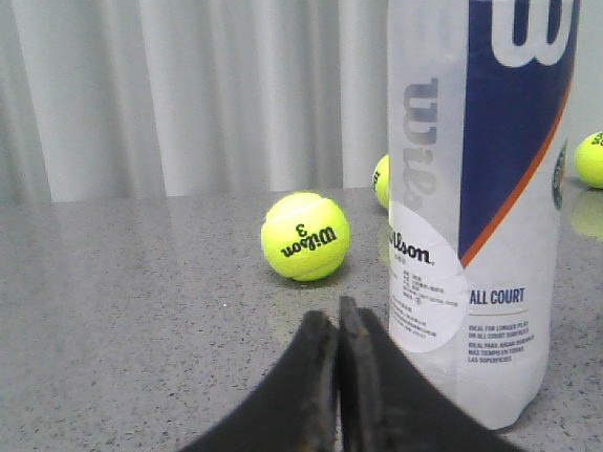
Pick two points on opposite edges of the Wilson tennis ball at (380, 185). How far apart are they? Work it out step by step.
Actual span ≈ 4.5 cm
Edge pixels: (380, 159), (380, 202)
Span in pixels = 202 − 159 = 43 px
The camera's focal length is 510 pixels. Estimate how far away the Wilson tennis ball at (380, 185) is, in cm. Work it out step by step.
Depth = focal length × actual span ÷ span in pixels = 510 × 4.5 ÷ 43 = 53.4 cm
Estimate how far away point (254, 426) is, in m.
0.07
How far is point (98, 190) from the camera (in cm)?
66.3
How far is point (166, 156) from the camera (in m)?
0.65
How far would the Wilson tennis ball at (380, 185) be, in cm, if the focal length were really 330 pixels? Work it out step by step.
Depth = focal length × actual span ÷ span in pixels = 330 × 4.5 ÷ 43 = 34.5 cm
